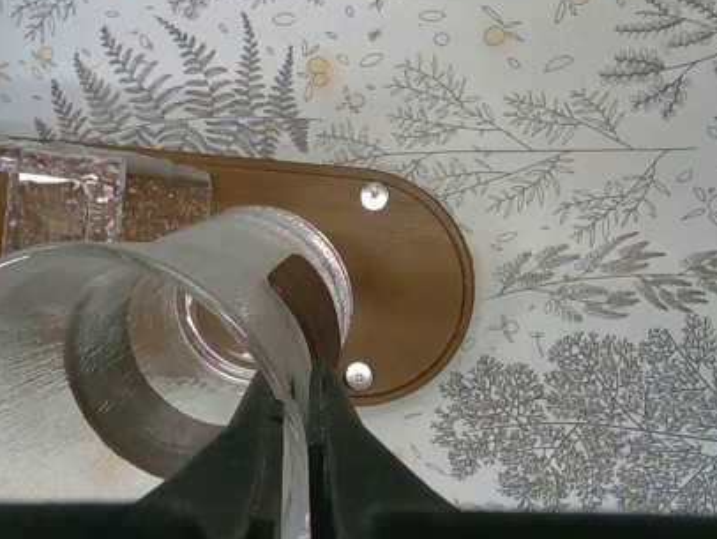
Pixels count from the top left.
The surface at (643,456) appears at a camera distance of 30.5 centimeters.
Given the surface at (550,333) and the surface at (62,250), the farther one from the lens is the surface at (550,333).
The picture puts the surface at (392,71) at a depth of 31.4 centimeters.
